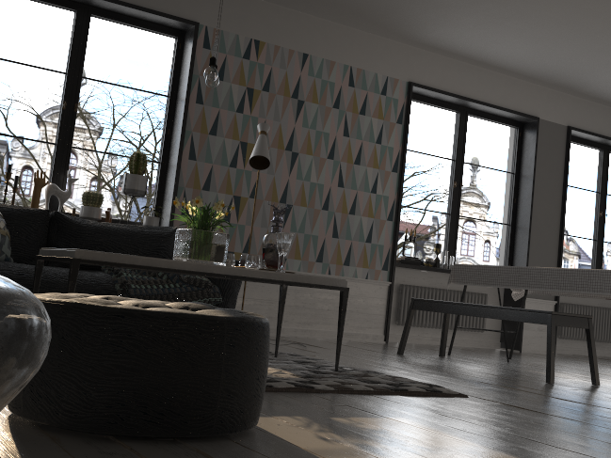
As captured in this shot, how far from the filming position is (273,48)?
7587 mm

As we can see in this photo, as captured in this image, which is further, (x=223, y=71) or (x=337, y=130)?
(x=337, y=130)

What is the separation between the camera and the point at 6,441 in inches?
80.8

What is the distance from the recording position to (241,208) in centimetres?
742

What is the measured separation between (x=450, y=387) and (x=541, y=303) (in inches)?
203

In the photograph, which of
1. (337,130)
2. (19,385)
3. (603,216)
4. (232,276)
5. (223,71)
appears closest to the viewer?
(19,385)

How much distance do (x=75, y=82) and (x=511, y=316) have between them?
3.96 metres

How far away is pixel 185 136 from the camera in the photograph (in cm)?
717

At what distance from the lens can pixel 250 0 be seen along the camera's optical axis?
294 inches

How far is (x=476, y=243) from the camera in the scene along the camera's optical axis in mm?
48825

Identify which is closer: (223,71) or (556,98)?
(223,71)

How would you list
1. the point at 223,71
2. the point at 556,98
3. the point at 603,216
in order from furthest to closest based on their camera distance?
the point at 603,216, the point at 556,98, the point at 223,71

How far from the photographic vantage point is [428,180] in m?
47.1

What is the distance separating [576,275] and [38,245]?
371cm

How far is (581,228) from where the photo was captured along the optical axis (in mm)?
53209

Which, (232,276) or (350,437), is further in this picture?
(232,276)

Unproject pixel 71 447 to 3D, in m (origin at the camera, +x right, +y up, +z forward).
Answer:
(-0.56, -0.53, 2.08)

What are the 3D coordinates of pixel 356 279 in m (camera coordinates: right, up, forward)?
(0.49, -0.48, 7.96)

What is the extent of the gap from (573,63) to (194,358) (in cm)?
706

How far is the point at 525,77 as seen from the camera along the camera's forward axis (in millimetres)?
8983

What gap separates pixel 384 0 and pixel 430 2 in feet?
1.32

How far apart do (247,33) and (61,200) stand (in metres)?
2.20

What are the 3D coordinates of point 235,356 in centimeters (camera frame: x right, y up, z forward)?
(-19, -35, 231)
